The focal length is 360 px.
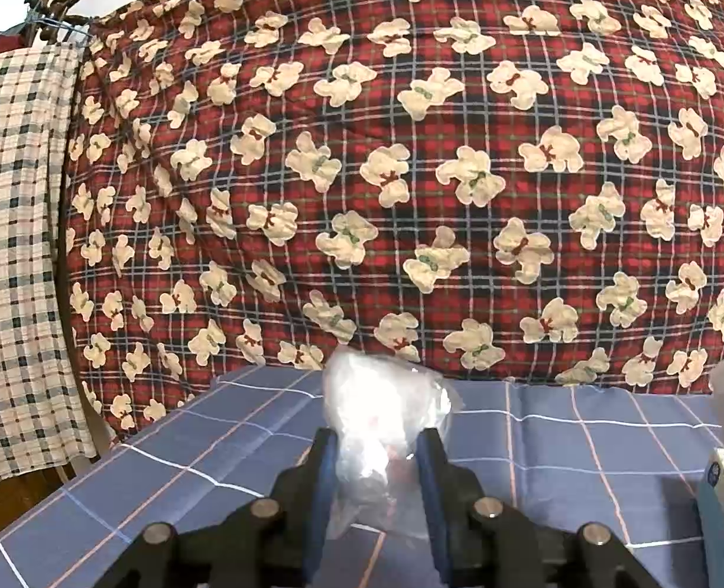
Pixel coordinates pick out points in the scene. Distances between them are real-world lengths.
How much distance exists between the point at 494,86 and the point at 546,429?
0.391m

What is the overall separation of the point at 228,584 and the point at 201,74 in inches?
24.62

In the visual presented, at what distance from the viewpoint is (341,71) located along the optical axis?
0.410 meters

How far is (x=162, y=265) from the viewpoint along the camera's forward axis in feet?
1.895

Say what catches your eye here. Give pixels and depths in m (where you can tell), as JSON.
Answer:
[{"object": "blue checked tablecloth", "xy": [210, 476], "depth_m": 0.256}, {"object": "red bear-print quilt", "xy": [447, 151], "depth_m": 0.388}, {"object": "clear crumpled plastic bag", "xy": [382, 411]}]

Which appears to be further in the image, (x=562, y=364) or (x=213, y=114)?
(x=213, y=114)

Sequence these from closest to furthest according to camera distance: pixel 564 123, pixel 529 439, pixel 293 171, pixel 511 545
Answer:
pixel 511 545 < pixel 529 439 < pixel 564 123 < pixel 293 171

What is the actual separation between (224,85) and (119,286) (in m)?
0.419

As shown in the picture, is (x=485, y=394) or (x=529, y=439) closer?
(x=529, y=439)

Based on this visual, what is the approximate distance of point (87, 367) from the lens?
60.0 centimetres

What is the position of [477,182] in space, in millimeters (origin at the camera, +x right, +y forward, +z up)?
(127, 380, 128)

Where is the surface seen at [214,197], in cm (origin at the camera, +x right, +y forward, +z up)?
(-20.8, 47.4, 14.3)

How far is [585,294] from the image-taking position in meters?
0.376

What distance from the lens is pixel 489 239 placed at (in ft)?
1.289

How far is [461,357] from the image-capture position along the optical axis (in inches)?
17.29

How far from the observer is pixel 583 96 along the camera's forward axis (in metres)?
0.328

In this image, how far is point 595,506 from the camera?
0.639 feet

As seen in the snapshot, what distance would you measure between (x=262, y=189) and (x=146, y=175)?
0.288 metres
